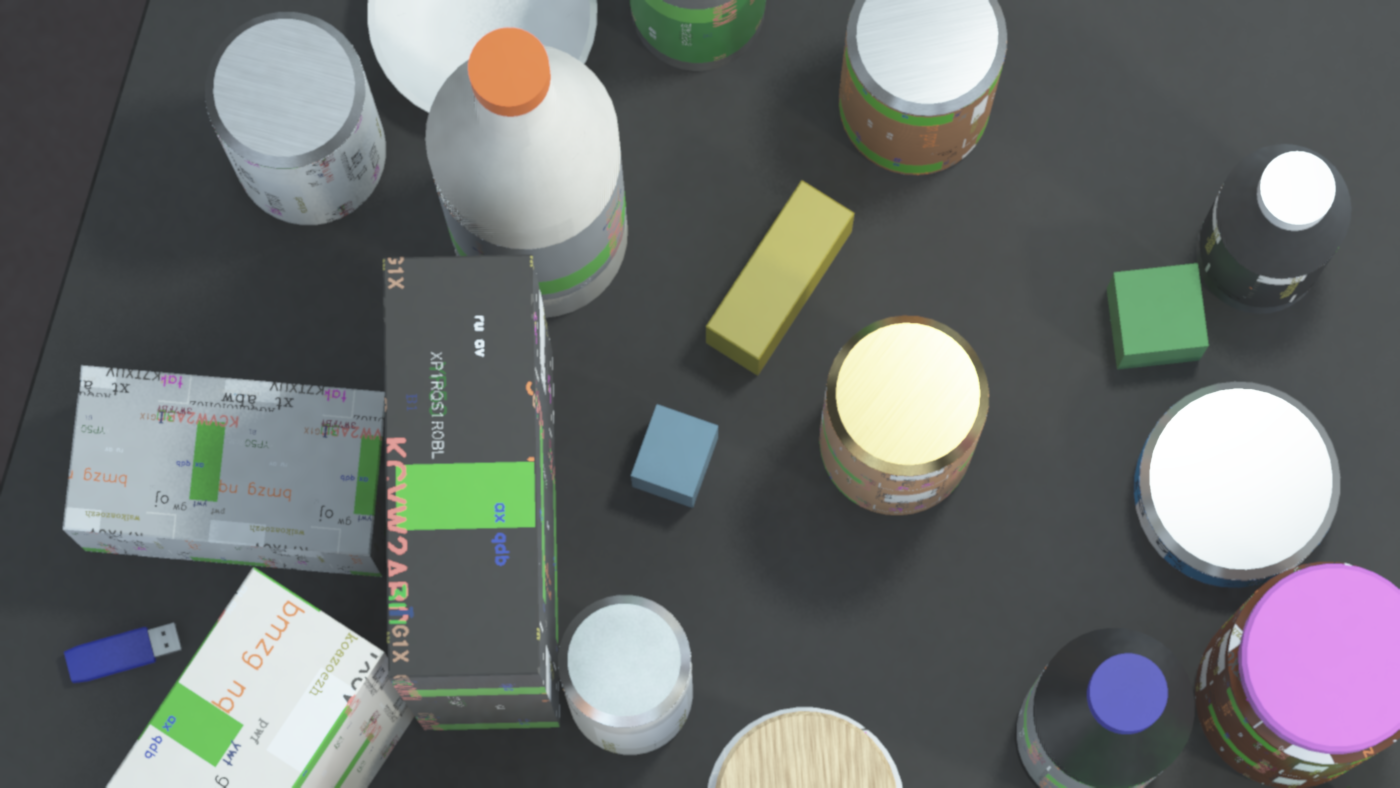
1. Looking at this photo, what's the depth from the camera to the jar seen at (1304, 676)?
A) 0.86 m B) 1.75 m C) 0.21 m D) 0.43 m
B) 1.75 m
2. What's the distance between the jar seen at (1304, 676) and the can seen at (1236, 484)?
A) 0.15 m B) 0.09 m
A) 0.15 m
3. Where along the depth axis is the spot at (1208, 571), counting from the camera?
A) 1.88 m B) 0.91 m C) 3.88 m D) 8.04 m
A) 1.88 m
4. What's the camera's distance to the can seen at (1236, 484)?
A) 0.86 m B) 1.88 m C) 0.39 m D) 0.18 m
B) 1.88 m
